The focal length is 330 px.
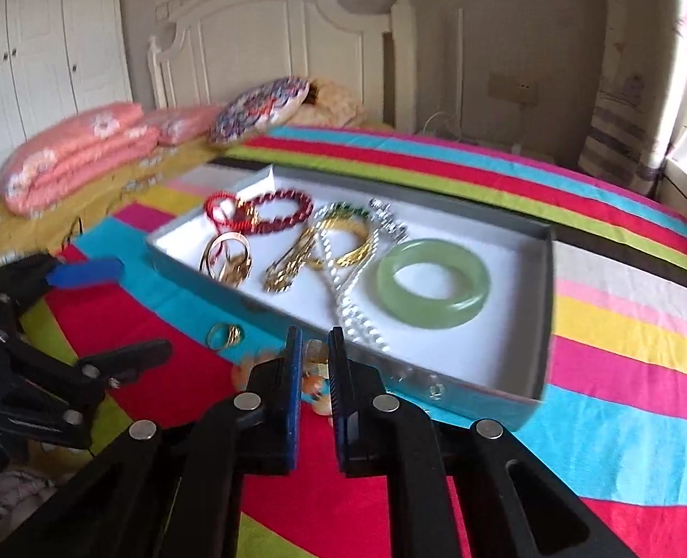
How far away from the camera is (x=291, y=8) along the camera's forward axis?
1004 mm

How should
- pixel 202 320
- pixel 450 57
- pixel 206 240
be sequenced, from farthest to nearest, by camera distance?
pixel 450 57
pixel 206 240
pixel 202 320

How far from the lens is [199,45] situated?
4.186 feet

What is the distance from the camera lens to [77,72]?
4.320 feet

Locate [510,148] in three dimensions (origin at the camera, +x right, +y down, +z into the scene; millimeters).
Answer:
(575, -425, 964)

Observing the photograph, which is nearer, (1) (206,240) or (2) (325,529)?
(2) (325,529)

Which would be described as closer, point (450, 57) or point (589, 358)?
point (589, 358)

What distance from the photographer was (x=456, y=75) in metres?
0.938

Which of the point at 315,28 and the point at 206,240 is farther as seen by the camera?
the point at 315,28

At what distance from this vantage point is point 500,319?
0.207 metres

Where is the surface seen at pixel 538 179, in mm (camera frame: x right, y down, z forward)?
(282, -135, 404)

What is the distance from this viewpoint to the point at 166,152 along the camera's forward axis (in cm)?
111.5

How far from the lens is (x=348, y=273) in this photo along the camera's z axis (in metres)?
0.250

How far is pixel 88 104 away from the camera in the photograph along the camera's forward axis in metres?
1.509

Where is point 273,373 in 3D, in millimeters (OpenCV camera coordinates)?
(-21, 29, 97)

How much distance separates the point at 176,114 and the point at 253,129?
773 mm

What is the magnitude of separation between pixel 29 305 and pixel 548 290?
340 millimetres

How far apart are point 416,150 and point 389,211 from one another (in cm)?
24.7

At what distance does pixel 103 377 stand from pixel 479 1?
4.205ft

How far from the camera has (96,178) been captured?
0.963m

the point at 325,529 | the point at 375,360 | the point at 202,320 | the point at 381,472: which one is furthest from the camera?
the point at 202,320

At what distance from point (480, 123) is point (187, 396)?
120.0 centimetres

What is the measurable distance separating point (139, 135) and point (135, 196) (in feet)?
1.736
